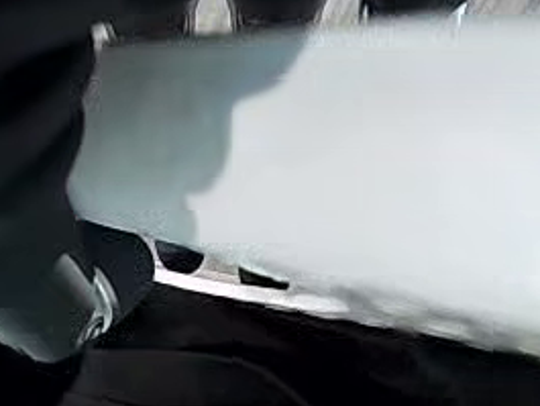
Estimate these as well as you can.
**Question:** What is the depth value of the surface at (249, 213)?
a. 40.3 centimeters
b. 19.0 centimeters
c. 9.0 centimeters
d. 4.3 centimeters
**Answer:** c.

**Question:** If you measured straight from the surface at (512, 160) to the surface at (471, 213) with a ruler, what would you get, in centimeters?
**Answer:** 0.7 centimeters

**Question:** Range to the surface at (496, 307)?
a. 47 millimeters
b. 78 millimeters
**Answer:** b.

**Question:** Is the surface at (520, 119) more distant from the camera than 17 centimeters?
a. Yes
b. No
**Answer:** b.

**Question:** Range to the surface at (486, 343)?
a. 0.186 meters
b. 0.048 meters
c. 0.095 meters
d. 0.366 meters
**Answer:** c.

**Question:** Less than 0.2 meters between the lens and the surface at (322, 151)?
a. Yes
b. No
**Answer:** a.

